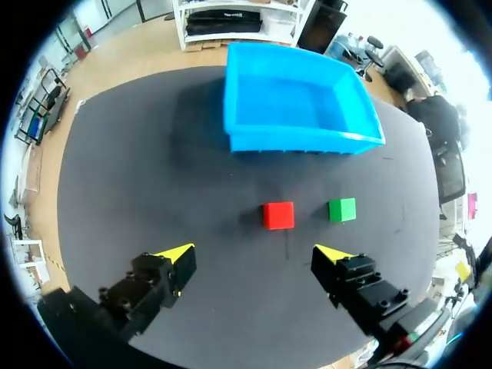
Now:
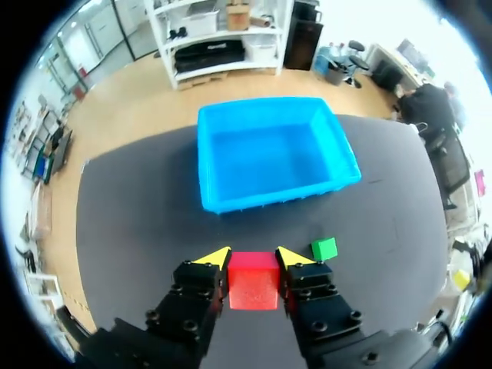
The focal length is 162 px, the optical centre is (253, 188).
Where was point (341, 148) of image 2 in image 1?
[366, 113]
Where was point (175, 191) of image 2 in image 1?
[183, 125]
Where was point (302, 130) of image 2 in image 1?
[326, 92]
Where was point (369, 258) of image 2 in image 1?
[378, 232]
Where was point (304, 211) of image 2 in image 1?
[325, 166]
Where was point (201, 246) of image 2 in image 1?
[207, 189]
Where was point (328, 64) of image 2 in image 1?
[343, 51]
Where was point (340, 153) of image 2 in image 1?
[364, 117]
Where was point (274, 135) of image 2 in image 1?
[298, 88]
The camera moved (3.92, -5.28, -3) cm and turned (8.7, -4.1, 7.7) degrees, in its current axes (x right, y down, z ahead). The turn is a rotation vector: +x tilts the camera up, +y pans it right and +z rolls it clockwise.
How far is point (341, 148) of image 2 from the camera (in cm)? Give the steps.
Match in image 1: (366, 113)
Lens distortion: too large to triangulate
Depth ≈ 23.2 cm
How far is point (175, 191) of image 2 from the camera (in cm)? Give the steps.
Match in image 1: (183, 125)
Lens distortion: too large to triangulate
Depth ≈ 26.4 cm
